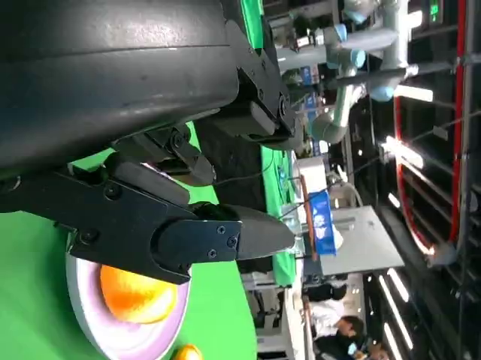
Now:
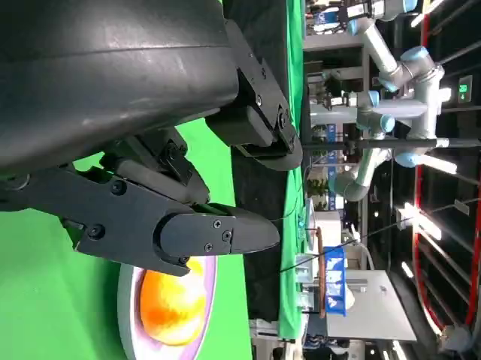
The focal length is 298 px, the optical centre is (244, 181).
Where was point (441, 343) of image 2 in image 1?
[429, 260]
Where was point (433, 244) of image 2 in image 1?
[416, 173]
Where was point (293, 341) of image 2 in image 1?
[290, 286]
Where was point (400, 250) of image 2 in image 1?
[385, 183]
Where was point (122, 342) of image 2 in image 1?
[86, 335]
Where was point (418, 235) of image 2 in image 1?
[402, 165]
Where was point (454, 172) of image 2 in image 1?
[430, 99]
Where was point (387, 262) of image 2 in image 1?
[375, 197]
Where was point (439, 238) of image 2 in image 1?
[421, 165]
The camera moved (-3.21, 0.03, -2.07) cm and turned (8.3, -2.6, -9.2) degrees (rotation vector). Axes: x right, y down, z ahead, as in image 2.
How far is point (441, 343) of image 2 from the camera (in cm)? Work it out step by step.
In image 1: (429, 260)
Lens distortion: small
With the camera's turn undone = (429, 260) rotated by (-8.3, 2.6, 9.2) degrees = (440, 345)
Shift in y = 345 − 343 = 2 px, too small to triangulate
Estimated depth ≈ 409.5 cm
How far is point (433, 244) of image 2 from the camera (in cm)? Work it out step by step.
In image 1: (416, 173)
Lens distortion: small
With the camera's turn undone = (416, 173) rotated by (-8.3, 2.6, 9.2) degrees = (432, 247)
Shift in y = 247 − 244 = 3 px, too small to triangulate
Estimated depth ≈ 485.5 cm
